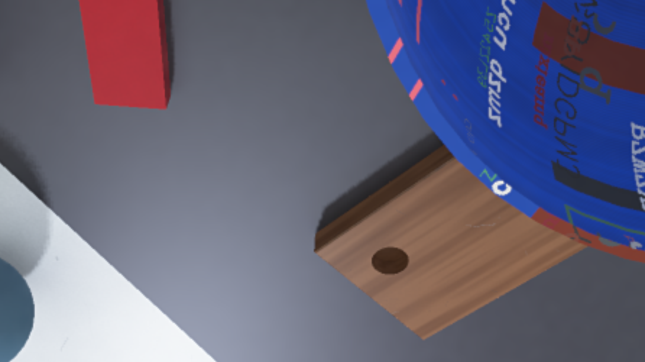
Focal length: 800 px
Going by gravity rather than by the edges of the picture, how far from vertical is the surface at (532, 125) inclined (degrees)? Around 12 degrees.
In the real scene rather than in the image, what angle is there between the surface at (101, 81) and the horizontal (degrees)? Around 0 degrees.
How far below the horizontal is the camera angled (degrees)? Around 53 degrees.
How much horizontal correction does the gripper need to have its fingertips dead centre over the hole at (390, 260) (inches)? Around 2 in.
